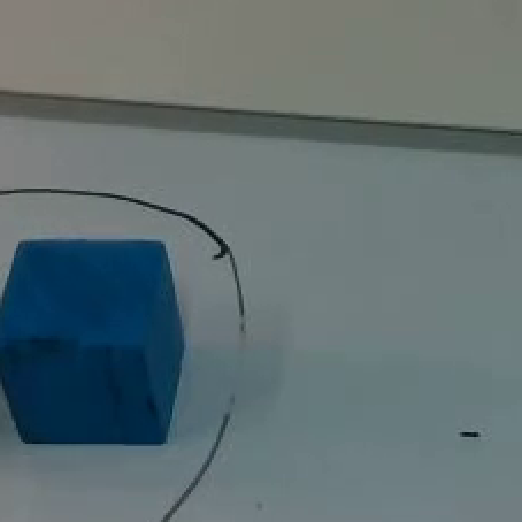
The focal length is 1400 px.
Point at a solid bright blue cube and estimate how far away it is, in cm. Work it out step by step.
Location: (83, 334)
Endpoints: (86, 240), (86, 442)
Size in pixels = 442 - 240 = 202 px
True size: about 6.9 cm
Distance = focal length * true size / size in pixels = 1400 * 6.9 / 202 = 47.8 cm
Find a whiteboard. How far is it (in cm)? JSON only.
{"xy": [438, 516], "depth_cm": 46.6}
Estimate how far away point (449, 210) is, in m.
0.57
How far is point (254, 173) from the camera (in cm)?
58.2
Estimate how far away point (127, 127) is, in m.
0.60
